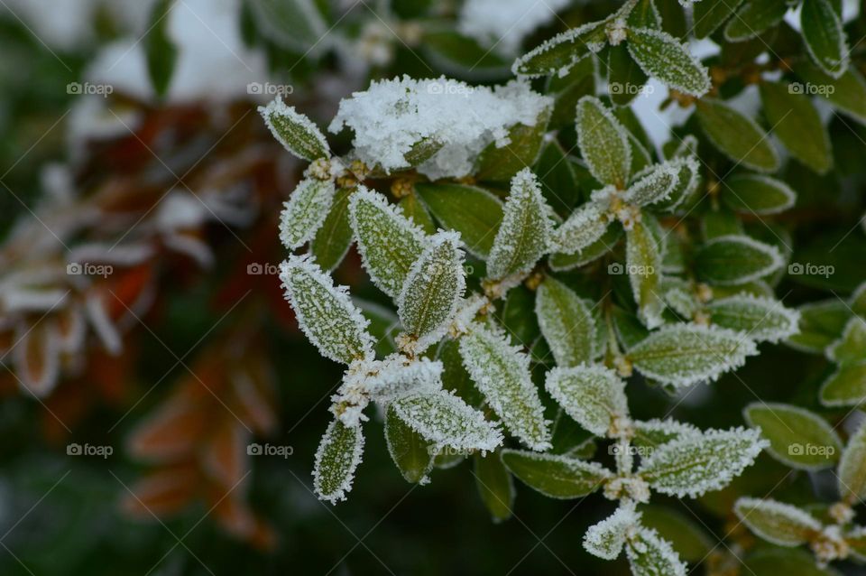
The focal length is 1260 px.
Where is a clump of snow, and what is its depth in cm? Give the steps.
Position in the image: (435, 121)
Edge pixels: (328, 128), (550, 103)
Apparent size = √((550 - 328)² + (128 - 103)²) = 223 px
Real size ≈ 3.5 cm
Distance = focal length × real size / apparent size = 1260 × 3.5 / 223 = 19.8 cm
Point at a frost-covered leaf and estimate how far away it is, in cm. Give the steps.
Position in the image: (690, 354)
Edge pixels: (629, 358), (757, 348)
Apparent size = √((757 - 629)² + (358 - 348)²) = 128 px
Real size ≈ 2.0 cm
Distance = focal length × real size / apparent size = 1260 × 2.0 / 128 = 19.7 cm
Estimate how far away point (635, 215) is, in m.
0.196
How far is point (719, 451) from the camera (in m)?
0.186
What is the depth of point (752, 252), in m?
0.211
